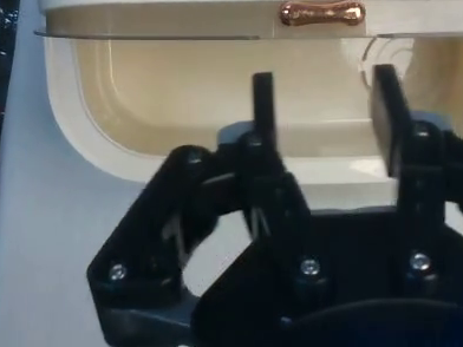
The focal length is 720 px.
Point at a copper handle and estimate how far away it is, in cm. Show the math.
Position in the image: (323, 12)
Edge pixels: (279, 12), (364, 12)
Apparent size = 364 - 279 = 85 px
Actual size ≈ 4.3 cm
Depth = focal length * actual size / apparent size = 720 * 4.3 / 85 = 36.4 cm
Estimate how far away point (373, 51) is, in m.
0.63
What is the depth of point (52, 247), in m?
0.69
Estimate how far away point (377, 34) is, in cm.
36.9
